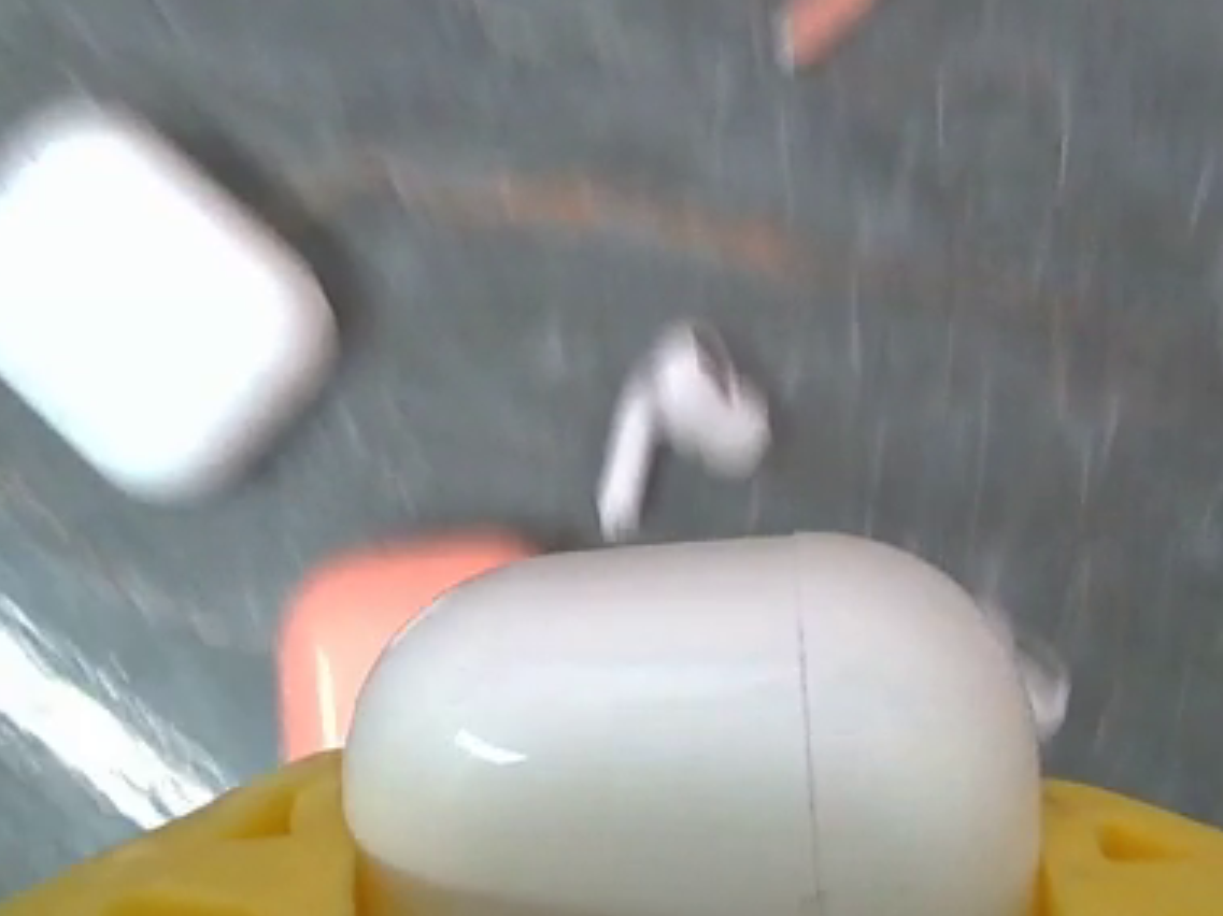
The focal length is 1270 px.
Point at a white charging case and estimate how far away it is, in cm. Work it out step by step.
Position in the image: (692, 807)
Opposite edges: (363, 847), (1037, 840)
Size in the image = √((1037 − 363)² + (847 − 840)²) = 674 px
Physical size ≈ 4.1 cm
Distance from the camera = focal length × physical size / size in the image = 1270 × 4.1 / 674 = 7.7 cm
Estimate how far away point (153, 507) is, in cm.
20.7
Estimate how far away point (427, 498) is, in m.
0.206
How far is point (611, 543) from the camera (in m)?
0.204
